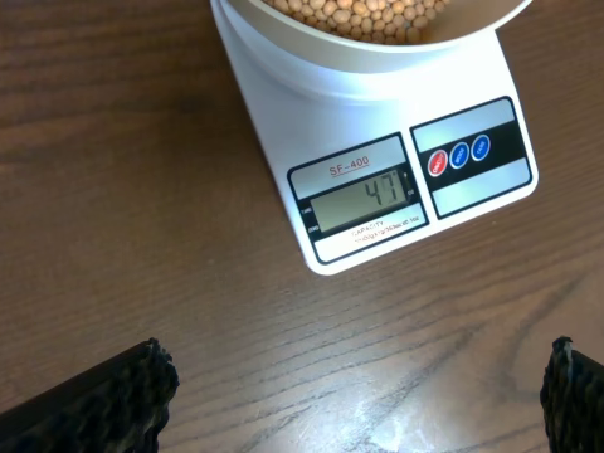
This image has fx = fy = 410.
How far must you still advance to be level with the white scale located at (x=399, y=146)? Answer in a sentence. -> Projected onto the approach axis, the distance from the fingertips to the white scale located at (x=399, y=146) comes to 15.4 cm.
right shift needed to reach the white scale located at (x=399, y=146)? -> yes
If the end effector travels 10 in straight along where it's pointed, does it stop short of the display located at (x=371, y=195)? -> no
